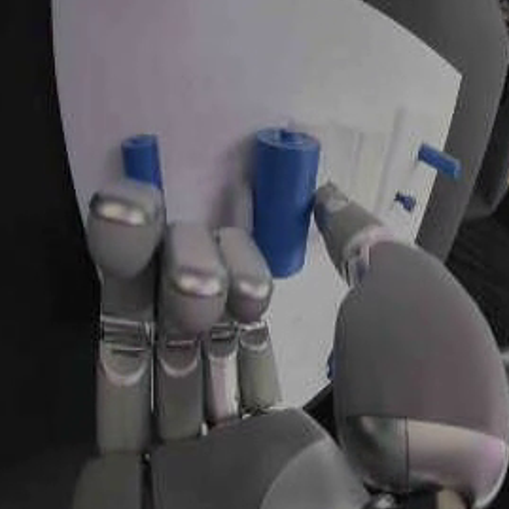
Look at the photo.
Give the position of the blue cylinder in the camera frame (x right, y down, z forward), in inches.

(0.1, -1.4, 4.1)

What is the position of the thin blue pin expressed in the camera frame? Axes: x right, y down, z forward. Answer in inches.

(5.7, -3.2, 8.2)

